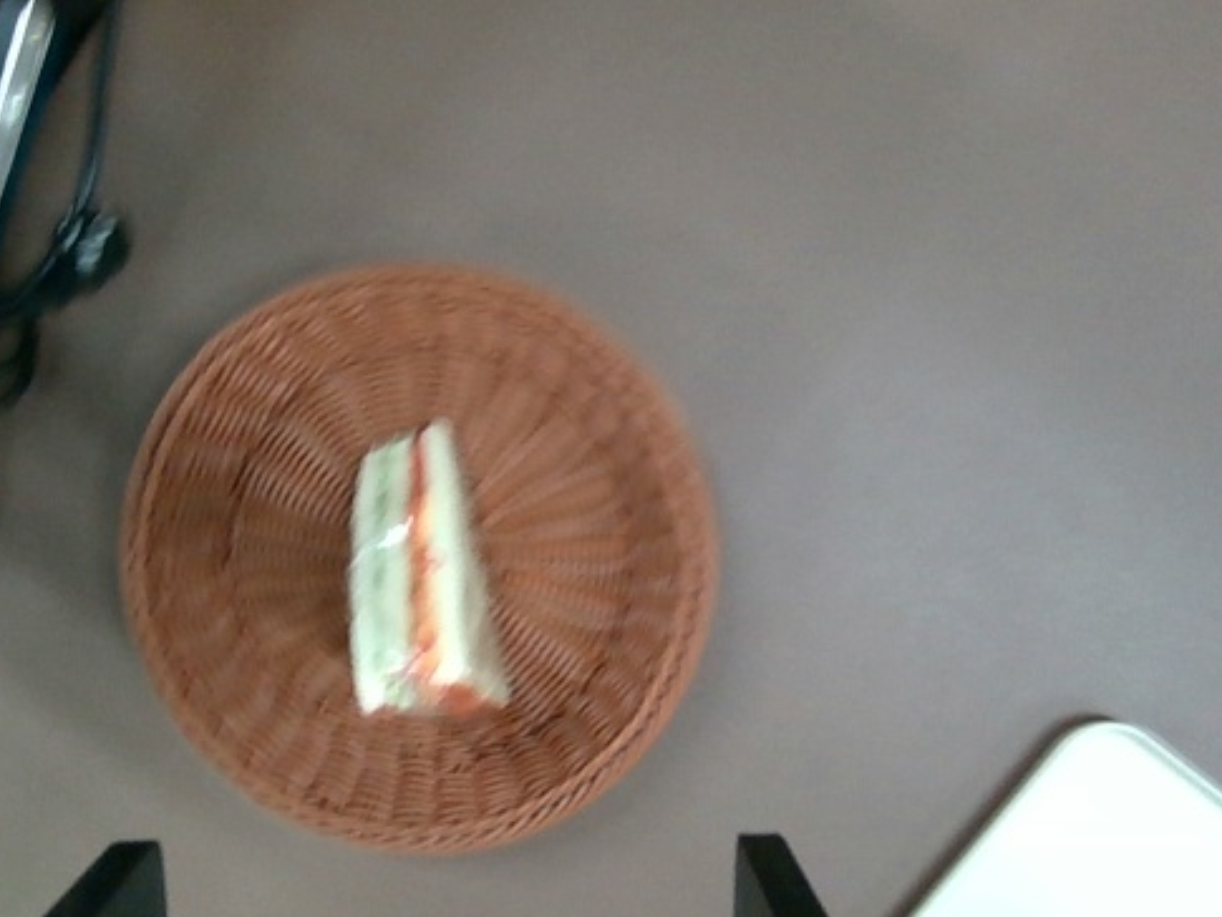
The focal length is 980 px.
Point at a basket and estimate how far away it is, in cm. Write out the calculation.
Position in the image: (595, 719)
Edges: (206, 345), (628, 767)
Apparent size = sqrt((628 - 206)^2 + (767 - 345)^2) = 597 px
Real size ≈ 29.3 cm
Distance = focal length * real size / apparent size = 980 * 29.3 / 597 = 48.1 cm
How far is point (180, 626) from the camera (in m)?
0.500
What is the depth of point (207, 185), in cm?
52.1
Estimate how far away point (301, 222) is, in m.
0.522
